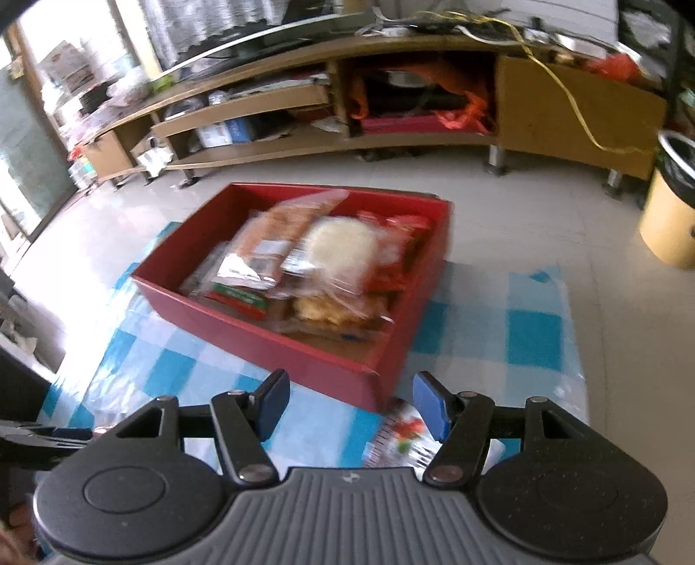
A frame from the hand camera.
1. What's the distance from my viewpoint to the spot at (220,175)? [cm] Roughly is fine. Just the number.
110
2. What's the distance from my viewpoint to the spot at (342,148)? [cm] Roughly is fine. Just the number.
81
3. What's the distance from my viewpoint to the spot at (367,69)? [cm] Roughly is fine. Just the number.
67
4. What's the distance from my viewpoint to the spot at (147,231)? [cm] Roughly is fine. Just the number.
101
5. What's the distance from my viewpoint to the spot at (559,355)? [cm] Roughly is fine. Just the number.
23
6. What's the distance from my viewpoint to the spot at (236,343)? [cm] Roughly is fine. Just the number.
25
